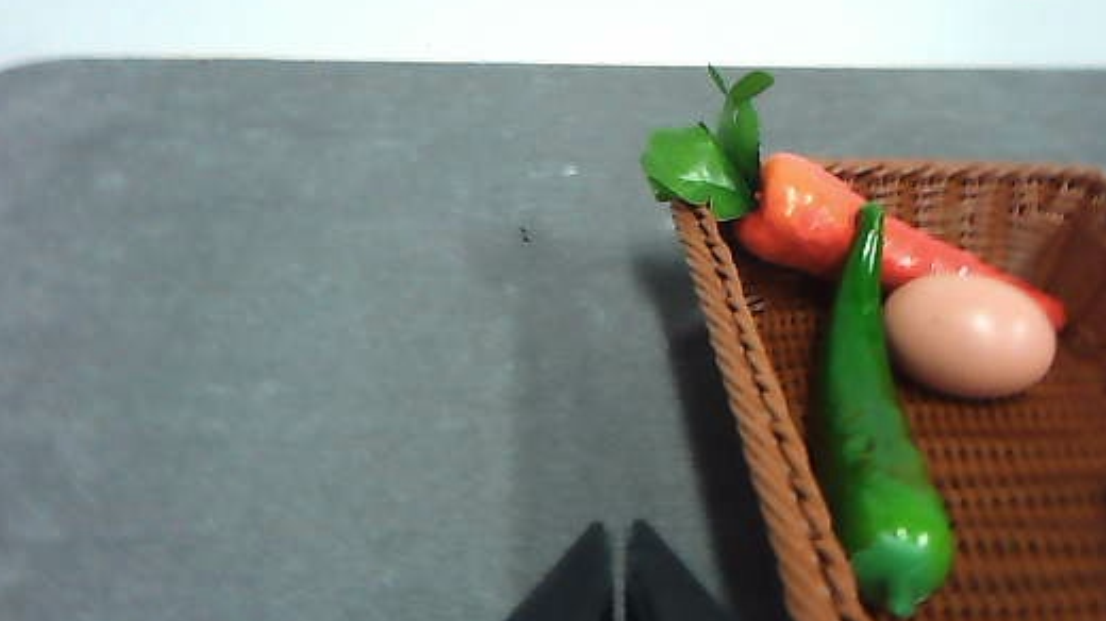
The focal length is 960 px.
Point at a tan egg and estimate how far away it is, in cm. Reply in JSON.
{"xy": [970, 337], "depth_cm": 33.4}
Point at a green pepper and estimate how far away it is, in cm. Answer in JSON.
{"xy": [890, 515], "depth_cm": 25.2}
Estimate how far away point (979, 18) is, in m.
0.751
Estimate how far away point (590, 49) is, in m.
0.723
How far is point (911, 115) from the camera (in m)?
0.664
